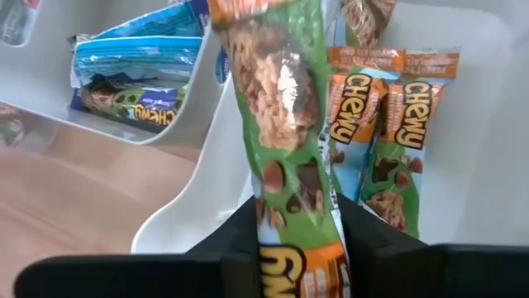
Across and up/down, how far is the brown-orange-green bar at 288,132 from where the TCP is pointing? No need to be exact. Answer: 6 mm left, then 38 mm up
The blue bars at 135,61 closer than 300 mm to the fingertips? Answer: Yes
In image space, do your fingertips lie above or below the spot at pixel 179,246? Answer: Above
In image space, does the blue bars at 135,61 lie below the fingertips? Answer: No
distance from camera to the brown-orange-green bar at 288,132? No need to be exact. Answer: About 60 mm
